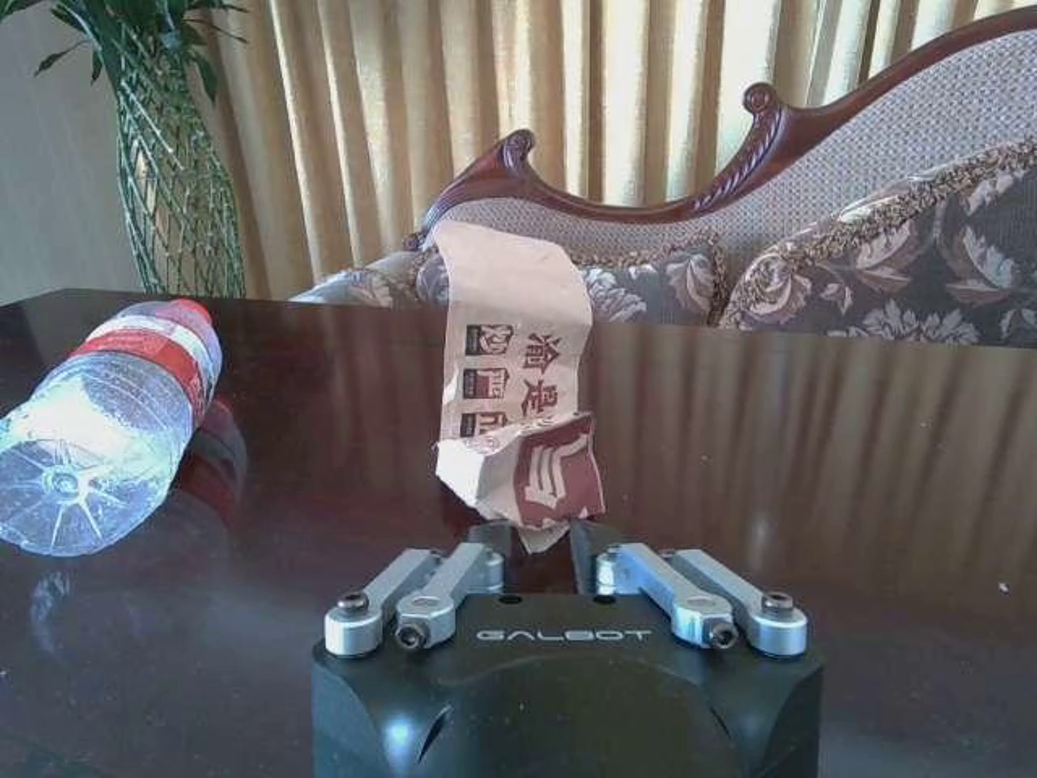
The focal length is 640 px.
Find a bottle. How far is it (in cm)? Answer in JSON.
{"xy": [91, 449], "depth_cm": 21.6}
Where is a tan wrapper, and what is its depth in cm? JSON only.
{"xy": [516, 380], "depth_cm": 27.2}
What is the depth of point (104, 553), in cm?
23.9
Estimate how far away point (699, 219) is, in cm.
148.4
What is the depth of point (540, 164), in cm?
209.6
